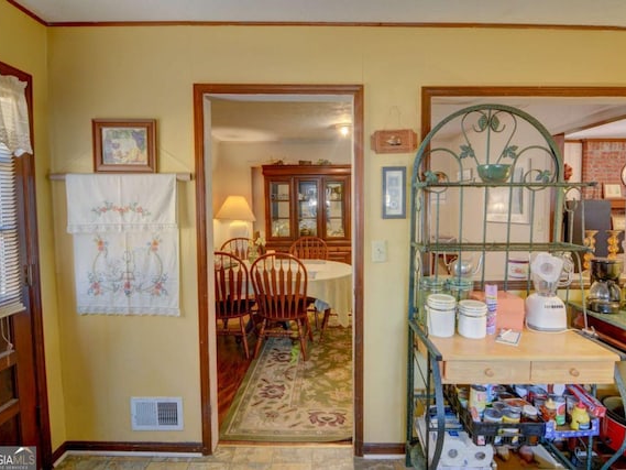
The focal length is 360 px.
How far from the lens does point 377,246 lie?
6.19 feet

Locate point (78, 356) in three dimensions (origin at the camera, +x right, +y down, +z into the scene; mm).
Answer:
(-1271, 657, 1975)

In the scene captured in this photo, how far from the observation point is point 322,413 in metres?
2.38

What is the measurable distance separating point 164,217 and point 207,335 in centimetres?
67

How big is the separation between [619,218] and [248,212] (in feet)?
15.1

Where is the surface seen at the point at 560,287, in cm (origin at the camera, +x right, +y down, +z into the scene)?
(137, 29, 197)

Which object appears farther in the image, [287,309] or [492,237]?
[492,237]

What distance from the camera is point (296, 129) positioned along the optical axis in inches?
169

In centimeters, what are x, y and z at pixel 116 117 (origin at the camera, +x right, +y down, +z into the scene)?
(-102, -61, 188)

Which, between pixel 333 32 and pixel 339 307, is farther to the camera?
pixel 339 307

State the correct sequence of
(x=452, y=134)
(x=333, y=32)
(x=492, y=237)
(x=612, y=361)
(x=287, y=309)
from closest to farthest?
1. (x=612, y=361)
2. (x=333, y=32)
3. (x=287, y=309)
4. (x=492, y=237)
5. (x=452, y=134)

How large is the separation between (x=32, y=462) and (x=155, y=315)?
866mm

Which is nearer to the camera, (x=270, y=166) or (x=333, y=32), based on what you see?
(x=333, y=32)

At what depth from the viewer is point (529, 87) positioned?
1.83 metres

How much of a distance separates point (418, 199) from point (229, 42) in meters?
1.25

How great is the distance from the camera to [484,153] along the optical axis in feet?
13.0

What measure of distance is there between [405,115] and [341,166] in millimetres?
2848

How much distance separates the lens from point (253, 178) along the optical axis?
5047 millimetres

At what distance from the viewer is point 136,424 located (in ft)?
6.52

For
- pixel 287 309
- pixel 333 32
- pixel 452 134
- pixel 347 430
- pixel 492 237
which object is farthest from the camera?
pixel 452 134

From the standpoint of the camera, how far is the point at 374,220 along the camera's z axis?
189 cm

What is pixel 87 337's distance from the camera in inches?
77.5

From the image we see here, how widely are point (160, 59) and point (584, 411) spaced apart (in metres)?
2.55
